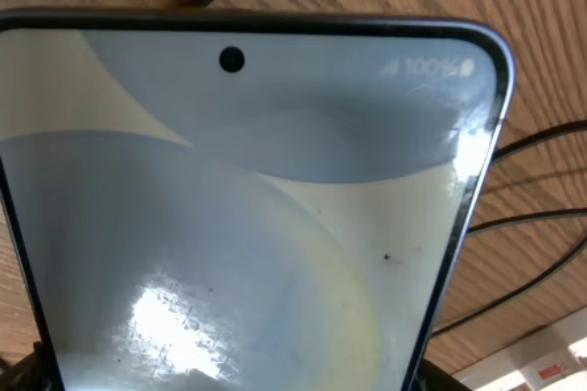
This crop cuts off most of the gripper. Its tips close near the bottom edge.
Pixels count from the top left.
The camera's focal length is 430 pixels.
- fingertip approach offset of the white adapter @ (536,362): 24 cm.
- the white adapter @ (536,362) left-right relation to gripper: Right.
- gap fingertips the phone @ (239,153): 5 cm.
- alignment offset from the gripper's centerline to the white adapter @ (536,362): Right 29 cm, down 23 cm.
